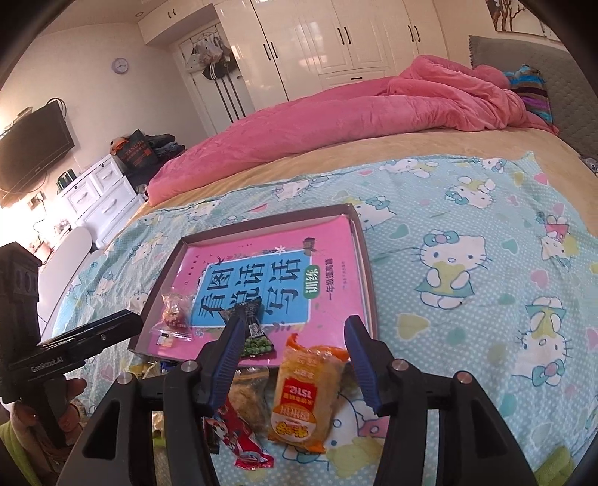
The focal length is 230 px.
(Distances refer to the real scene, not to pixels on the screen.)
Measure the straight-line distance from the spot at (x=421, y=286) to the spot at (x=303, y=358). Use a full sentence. The spot at (x=421, y=286) and the spot at (x=303, y=358) are 0.157 m apart.
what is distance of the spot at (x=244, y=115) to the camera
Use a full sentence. The z-distance from the camera to the spot at (x=244, y=115) is 2.775 m.
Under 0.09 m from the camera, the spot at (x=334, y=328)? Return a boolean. false
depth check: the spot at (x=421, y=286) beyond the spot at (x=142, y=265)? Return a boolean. false
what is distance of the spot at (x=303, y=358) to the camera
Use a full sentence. The camera's distance to the spot at (x=303, y=358) comes out to 0.153 m.
